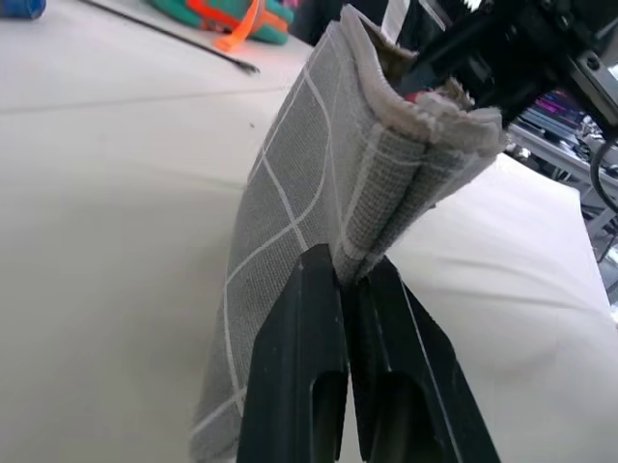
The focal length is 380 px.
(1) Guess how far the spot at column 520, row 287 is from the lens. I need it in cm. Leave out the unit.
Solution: 27.8
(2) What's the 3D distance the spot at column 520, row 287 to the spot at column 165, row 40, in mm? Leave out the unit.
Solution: 411
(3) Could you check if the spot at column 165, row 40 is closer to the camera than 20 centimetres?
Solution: no
